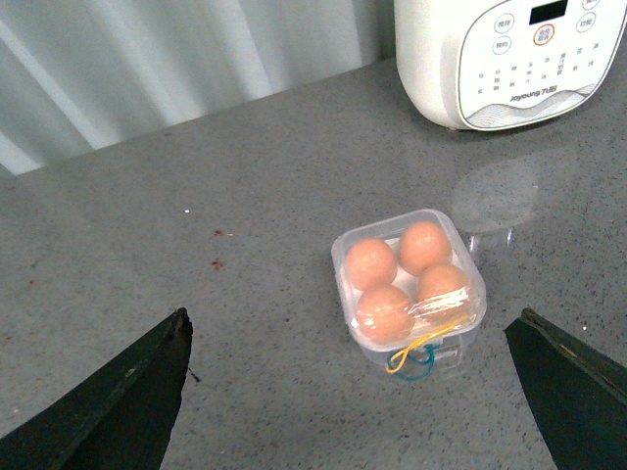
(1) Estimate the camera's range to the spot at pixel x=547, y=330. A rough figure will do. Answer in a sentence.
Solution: The spot at pixel x=547, y=330 sits about 89 mm away.
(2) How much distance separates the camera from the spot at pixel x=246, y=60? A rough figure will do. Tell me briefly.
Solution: Around 597 mm.
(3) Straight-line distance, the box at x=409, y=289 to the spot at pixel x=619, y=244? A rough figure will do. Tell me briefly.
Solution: About 193 mm apart.
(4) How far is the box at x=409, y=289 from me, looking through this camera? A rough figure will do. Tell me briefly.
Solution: Looks like 283 mm.
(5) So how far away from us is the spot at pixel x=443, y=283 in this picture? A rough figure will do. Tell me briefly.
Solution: 268 mm from the camera.
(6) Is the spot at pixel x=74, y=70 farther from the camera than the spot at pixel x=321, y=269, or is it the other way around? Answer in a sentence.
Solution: The farther one is the spot at pixel x=74, y=70.
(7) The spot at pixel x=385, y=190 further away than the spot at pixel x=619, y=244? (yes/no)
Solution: Yes
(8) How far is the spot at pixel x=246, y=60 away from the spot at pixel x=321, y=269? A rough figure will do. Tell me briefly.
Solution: Approximately 392 mm.
